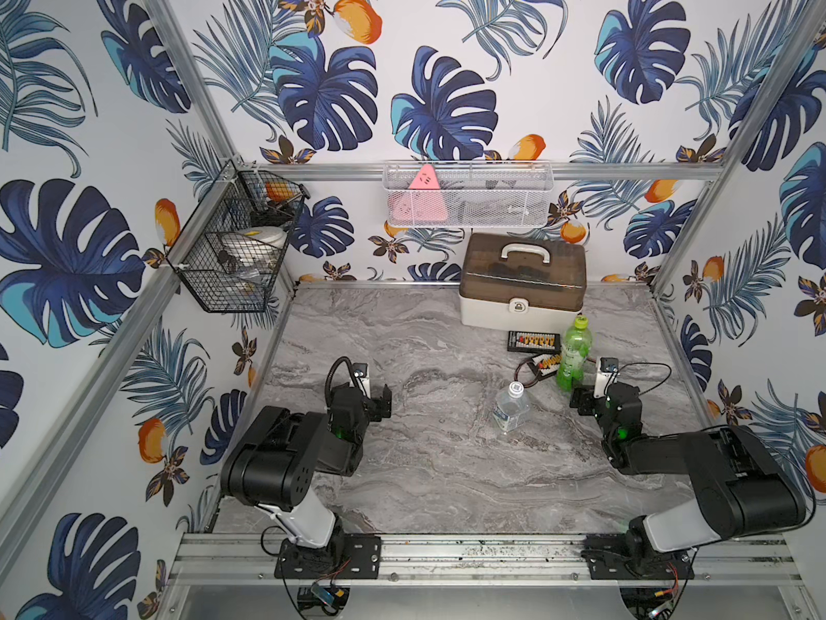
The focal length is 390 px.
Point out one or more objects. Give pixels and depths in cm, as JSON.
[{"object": "clear plastic water bottle", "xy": [509, 411], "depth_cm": 82.0}, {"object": "aluminium front rail", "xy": [435, 559], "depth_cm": 77.1}, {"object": "black wire basket", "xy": [229, 259], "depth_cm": 83.7}, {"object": "pink triangle card", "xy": [423, 202], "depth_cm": 89.1}]
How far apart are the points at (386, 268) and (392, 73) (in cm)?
56.6
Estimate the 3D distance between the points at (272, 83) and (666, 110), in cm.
85.7
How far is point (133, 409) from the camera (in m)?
0.665
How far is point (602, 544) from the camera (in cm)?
77.0
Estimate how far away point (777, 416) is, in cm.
80.5
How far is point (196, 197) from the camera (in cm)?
82.3
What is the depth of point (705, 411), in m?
1.016
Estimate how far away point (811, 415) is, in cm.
72.1
